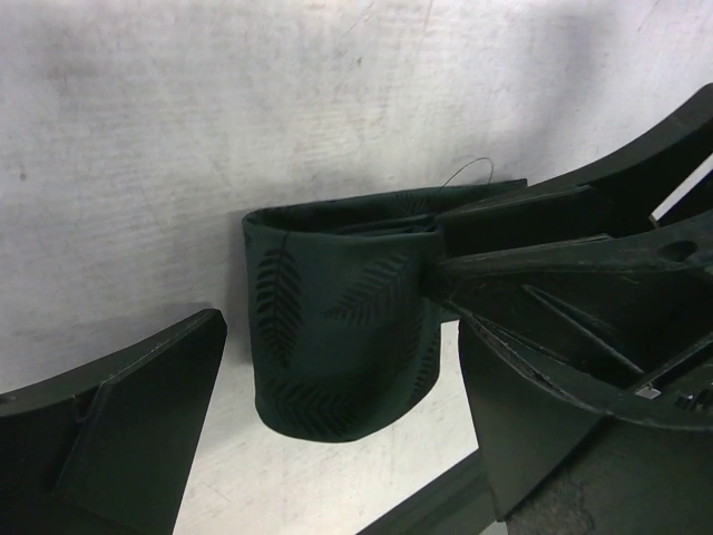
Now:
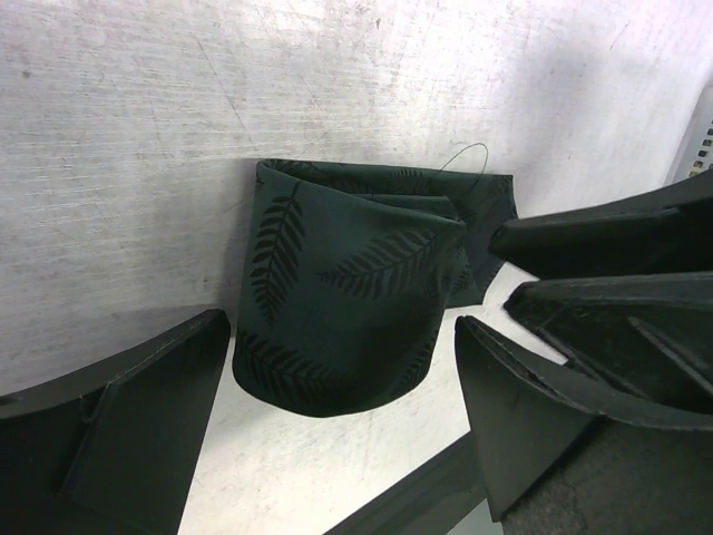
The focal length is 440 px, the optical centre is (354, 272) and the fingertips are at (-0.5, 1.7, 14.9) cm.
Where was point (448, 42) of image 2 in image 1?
[440, 65]
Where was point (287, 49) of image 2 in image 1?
[266, 105]
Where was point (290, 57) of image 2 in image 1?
[270, 112]
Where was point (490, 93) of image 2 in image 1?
[494, 104]
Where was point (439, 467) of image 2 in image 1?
[473, 467]
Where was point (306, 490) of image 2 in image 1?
[333, 498]
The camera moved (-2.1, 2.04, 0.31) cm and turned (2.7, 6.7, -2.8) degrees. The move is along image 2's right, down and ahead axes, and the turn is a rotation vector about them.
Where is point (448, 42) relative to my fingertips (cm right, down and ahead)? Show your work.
In image 1: (440, 65)
Lens distortion: small
Corrected for the turn = (440, 65) rotated by (-2.7, -6.7, 2.8) degrees = (395, 96)
Disparity in y = 96 − 42 = 54 px
Pixels from centre = 96 − 272 = -176 px
Depth = (focal length × move down − pixels from centre × move ahead) / disparity = (440 × 2.04 − (-176) × 0.31) / 54 = (897.6 − (-54.56)) / 54 = 952.16 / 54 = 17.6 cm
Right of the camera = (x − centre x) × depth / focal length = (448 − 354) × 17.6 / 440 = 3.8 cm
Down from the camera = (y − centre y) × depth / focal length = (42 − 272) × 17.6 / 440 = -9.2 cm
Offset = (right, down, depth) − fingertips = (3.8, -9.2, 17.6) − (-0.5, 1.7, 14.9) = (4.3, -10.9, 2.7) cm
Between the fingers? no
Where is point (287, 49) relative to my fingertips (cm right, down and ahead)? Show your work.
In image 1: (266, 105)
Lens distortion: small
Corrected for the turn = (266, 105) rotated by (-2.7, -6.7, 2.8) degrees = (221, 118)
Disparity in y = 118 − 49 = 69 px
Pixels from centre = 118 − 272 = -154 px
Depth = (focal length × move down − pixels from centre × move ahead) / disparity = (440 × 2.04 − (-154) × 0.31) / 69 = (897.6 − (-47.74)) / 69 = 945.34 / 69 = 13.7 cm
Right of the camera = (x − centre x) × depth / focal length = (287 − 354) × 13.7 / 440 = -2.1 cm
Down from the camera = (y − centre y) × depth / focal length = (49 − 272) × 13.7 / 440 = -6.9 cm
Offset = (right, down, depth) − fingertips = (-2.1, -6.9, 13.7) − (-0.5, 1.7, 14.9) = (-1.6, -8.6, -1.2) cm
Between the fingers? no
